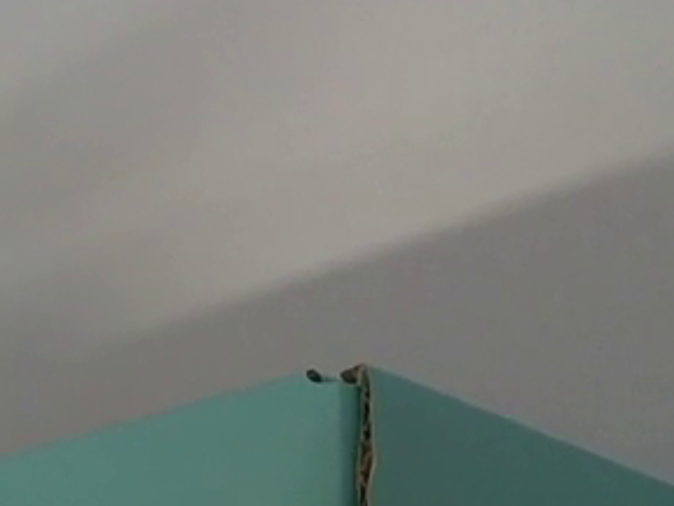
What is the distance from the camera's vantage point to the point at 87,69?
0.387 metres

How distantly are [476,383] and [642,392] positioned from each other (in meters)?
0.040

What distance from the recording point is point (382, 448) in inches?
4.17

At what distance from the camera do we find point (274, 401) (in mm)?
113

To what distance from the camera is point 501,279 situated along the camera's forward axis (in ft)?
0.705

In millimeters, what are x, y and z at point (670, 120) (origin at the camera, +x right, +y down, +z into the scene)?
(73, -29, 199)

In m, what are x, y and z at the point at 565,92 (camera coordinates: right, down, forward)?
(0.055, -0.039, 0.220)

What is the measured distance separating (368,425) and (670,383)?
0.097 metres

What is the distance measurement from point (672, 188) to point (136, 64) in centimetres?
23.2

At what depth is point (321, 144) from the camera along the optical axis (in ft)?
0.895

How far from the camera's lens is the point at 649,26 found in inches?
8.26

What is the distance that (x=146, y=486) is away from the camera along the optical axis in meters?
0.127

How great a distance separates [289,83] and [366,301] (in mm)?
87

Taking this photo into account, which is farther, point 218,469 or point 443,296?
point 443,296

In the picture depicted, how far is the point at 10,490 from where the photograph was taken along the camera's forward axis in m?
0.149

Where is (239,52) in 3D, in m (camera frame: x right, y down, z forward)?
(-0.033, -0.069, 0.316)

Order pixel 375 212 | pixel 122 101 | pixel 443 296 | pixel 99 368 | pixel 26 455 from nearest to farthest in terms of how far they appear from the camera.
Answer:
pixel 26 455, pixel 443 296, pixel 375 212, pixel 99 368, pixel 122 101

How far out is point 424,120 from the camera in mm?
248

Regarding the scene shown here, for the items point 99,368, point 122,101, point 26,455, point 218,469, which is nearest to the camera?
point 218,469

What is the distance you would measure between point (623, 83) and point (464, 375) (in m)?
0.077

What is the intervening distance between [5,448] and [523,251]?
0.218 m

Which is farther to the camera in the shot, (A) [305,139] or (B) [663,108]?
(A) [305,139]
